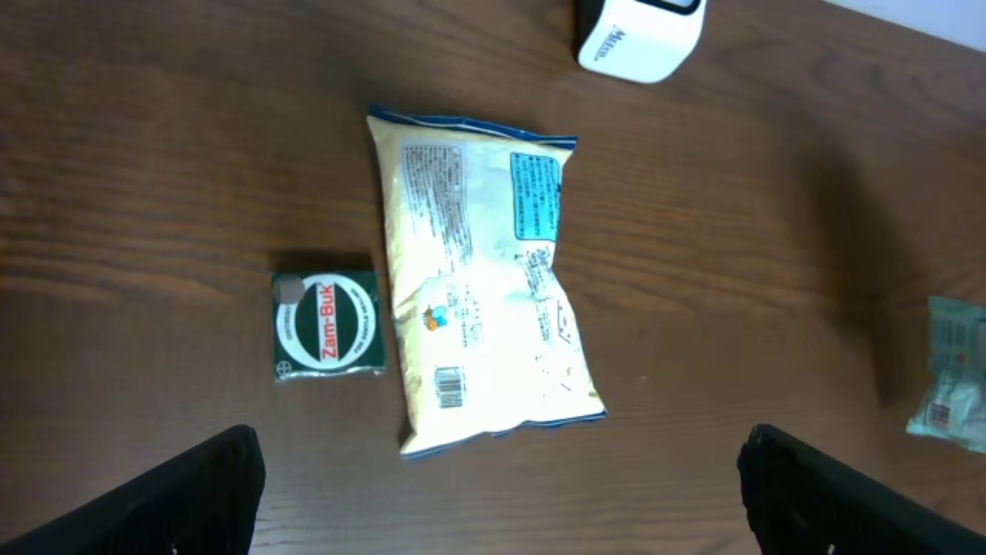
Q1. Teleop check — nudging the hand 430 millimetres forward, would it still be short of the small green square Zam-Buk tin at <327, 302>? (Y/N)
A1. N.

Q2. How much lateral travel brings the tool tip in line with the small green square Zam-Buk tin at <327, 302> (mm)?
A2. left 100

Q3. what sideways move puts the gripper in line with the snack bag at <498, 378> (mm)?
A3. right 1

Q4. Along the approach direction, how far is the snack bag at <498, 378> past the fingertips (mm)? Just the number.
A4. 177

